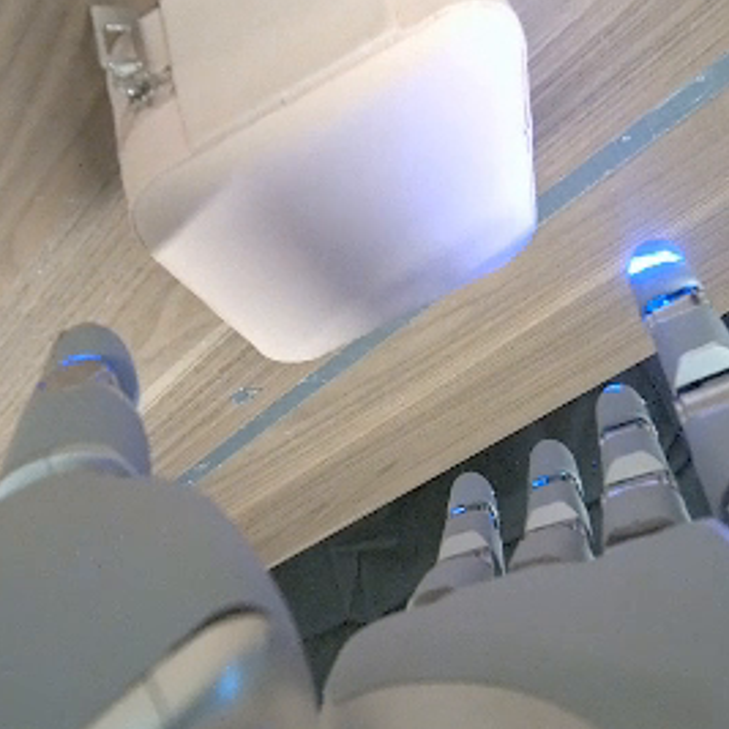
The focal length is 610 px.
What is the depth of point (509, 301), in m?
0.326
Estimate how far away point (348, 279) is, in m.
0.170
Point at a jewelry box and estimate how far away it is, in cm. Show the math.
Pixel: (320, 124)
Edges: (125, 182), (529, 66)
Span in the image = √((529 - 125)² + (182 - 66)²) = 420 px
True span ≈ 9.0 cm
Depth = focal length × true span / span in the image = 610 × 9.0 / 420 = 13.1 cm
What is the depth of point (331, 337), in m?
0.197
